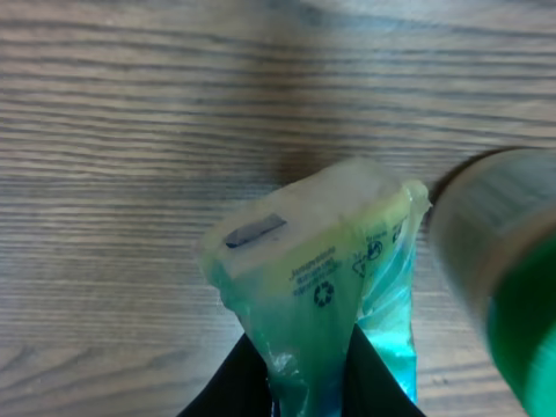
- Camera distance of the table near (103, 138)? Round it.
- Maybe 15cm.
- How far away from the viewer does the spot at pixel (299, 105) sit? Round it.
- I'd estimate 14cm.
- what's the real distance the table near (103, 138) to the spot at pixel (463, 341)
Round it.
- My estimate is 19cm.
- What depth would a depth sensor at the camera report for the spot at pixel (56, 172)? Round it.
- Roughly 16cm from the viewpoint.
- What's the depth of the spot at pixel (94, 156) in this frame? Round it.
- The spot at pixel (94, 156) sits about 16cm away.
